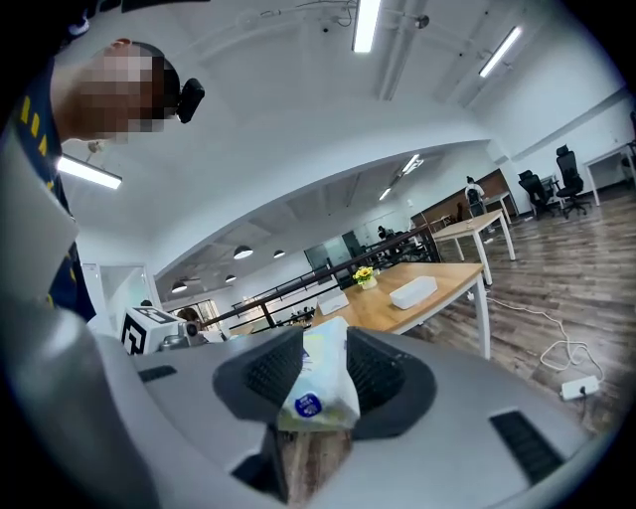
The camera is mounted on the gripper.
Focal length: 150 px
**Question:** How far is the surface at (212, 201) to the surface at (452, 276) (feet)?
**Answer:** Around 9.3 feet.

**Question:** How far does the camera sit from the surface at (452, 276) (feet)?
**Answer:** Around 2.1 feet.

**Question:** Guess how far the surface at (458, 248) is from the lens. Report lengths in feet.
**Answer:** Around 7.6 feet.

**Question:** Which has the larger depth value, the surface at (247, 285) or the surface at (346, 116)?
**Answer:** The surface at (247, 285).

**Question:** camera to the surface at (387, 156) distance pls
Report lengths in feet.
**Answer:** Around 6.3 feet.

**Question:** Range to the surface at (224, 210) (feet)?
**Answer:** Around 6.2 feet.

